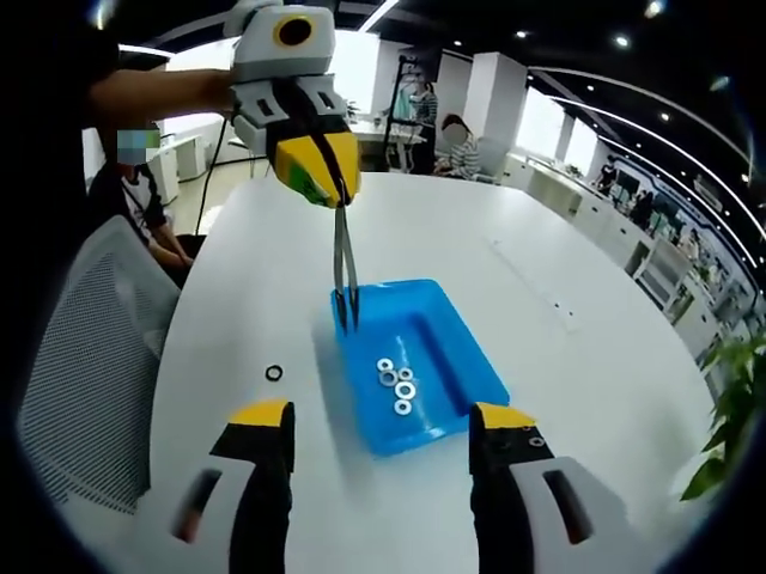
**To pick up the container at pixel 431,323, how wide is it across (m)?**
0.134 meters or so.

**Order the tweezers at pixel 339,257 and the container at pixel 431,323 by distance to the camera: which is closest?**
The tweezers is in front.

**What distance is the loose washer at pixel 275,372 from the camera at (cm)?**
I'd estimate 23.1 centimeters.

